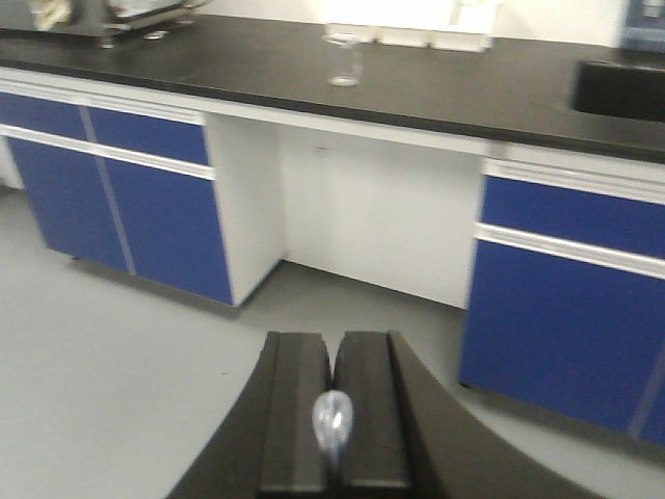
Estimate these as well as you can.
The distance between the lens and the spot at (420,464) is 8 cm.
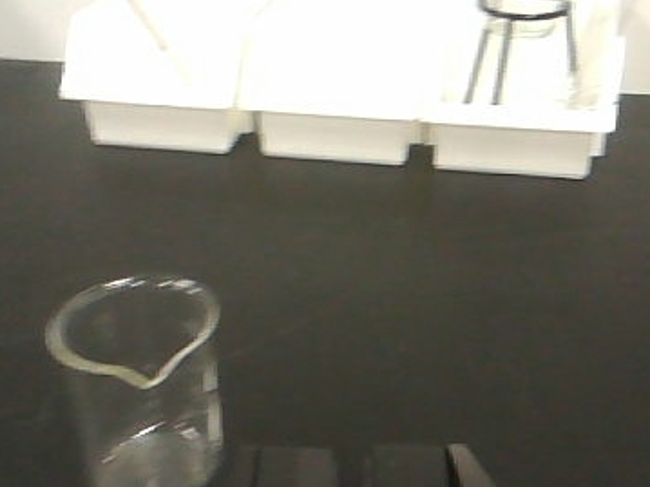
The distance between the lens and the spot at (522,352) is 55 cm.
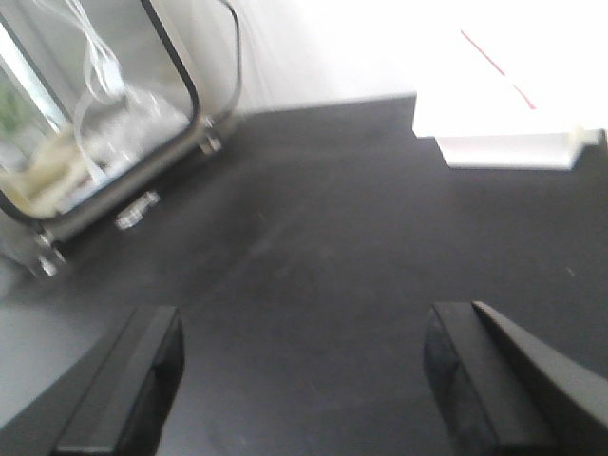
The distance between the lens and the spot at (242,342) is 42 cm.
